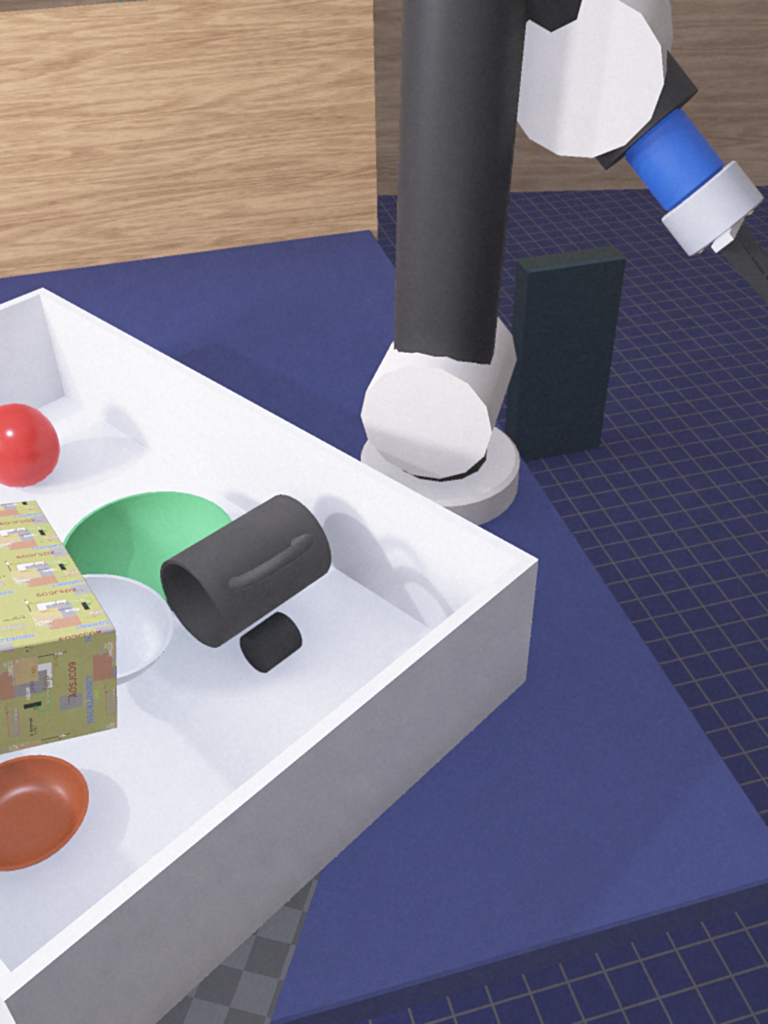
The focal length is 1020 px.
Prompt: Find the depth of the cylinder near column 270, row 642.
Response: I'd say 74.6 cm.

Prompt: Camera distance of the mug near column 244, row 571?
Response: Approximately 72.2 cm.

Prompt: With the surface at column 72, row 439 as zero, what's the depth of the surface at column 722, row 924?
Response: The surface at column 722, row 924 is farther by 32.7 cm.

Prompt: Which has the larger distance to the camera, the surface at column 82, row 15 or the surface at column 516, row 858?
Response: The surface at column 82, row 15, by depth.

Prompt: How far back from the lens is the surface at column 561, row 494?
Response: 204.5 cm.

